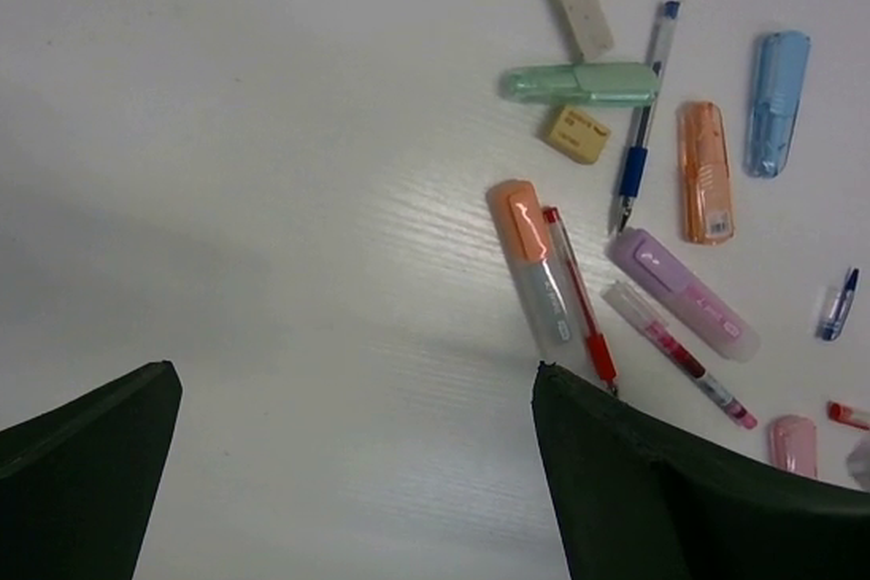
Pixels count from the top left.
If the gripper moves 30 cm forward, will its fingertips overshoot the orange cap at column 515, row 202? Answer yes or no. Yes
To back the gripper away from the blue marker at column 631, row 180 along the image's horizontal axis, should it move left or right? Left
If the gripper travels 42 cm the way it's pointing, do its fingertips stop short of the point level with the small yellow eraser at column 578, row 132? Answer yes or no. No
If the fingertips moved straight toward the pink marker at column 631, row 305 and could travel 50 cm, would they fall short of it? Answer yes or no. No
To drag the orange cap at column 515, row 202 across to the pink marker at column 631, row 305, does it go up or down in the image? Down
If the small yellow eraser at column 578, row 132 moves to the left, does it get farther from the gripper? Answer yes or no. No
